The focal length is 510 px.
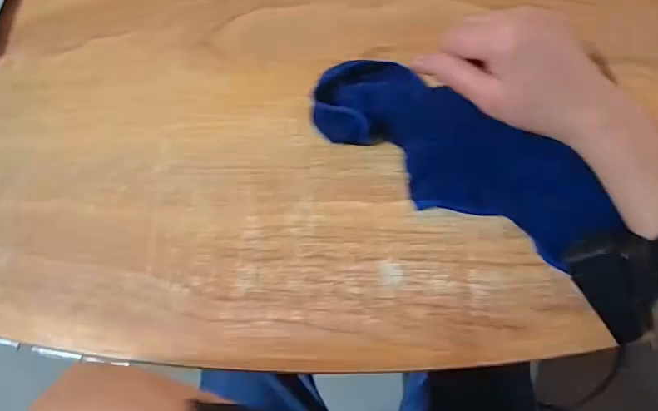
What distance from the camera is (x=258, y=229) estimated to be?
0.330 meters

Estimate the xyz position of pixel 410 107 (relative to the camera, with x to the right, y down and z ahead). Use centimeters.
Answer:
(5.0, -5.9, 30.5)

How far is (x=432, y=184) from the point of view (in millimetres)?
312

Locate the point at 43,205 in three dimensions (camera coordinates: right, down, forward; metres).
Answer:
(-0.222, 0.007, 0.356)

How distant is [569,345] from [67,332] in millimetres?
335

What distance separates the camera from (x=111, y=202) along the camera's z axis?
0.350 m

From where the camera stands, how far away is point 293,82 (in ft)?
1.176

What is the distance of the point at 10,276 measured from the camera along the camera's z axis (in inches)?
13.60

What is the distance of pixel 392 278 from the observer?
309 millimetres

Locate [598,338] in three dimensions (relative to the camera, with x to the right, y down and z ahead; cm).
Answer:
(16.1, 8.5, 27.2)

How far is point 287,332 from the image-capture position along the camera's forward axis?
1.003 feet

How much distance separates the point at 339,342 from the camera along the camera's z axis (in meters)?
0.300

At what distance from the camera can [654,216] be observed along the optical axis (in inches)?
9.54
